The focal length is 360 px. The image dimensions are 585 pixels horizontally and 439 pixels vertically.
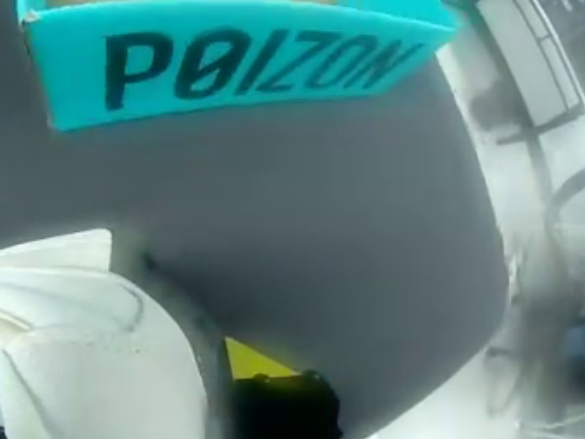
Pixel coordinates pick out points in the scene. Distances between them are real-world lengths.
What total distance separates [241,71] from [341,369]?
0.31 metres

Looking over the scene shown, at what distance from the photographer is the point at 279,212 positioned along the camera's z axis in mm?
359

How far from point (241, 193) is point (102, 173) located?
0.13 meters

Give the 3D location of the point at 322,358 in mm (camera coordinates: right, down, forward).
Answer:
(36, 141, 354)

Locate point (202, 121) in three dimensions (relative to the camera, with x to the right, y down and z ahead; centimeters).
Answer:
(-8.6, -9.6, 33.8)

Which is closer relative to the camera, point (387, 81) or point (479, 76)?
point (387, 81)

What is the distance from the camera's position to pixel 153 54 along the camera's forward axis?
219mm

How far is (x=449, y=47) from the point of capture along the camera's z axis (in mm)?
2063

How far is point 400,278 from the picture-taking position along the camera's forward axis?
422 mm

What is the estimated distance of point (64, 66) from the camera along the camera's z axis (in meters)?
0.19

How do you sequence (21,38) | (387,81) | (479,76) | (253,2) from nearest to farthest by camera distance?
1. (253,2)
2. (21,38)
3. (387,81)
4. (479,76)

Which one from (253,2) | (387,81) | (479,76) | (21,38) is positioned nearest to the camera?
(253,2)

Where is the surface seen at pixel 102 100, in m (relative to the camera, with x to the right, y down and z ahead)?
(-0.148, -0.097, 0.250)

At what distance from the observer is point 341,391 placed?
1.181 ft

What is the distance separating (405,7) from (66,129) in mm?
407

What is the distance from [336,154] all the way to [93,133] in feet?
0.85

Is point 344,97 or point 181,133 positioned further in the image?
point 344,97

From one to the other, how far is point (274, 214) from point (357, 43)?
7.09 inches

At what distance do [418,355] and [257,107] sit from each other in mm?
354

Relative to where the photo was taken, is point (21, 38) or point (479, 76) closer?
point (21, 38)

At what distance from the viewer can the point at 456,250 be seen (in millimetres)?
488

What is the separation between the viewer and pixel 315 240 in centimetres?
37.3

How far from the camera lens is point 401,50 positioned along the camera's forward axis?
33.5 cm
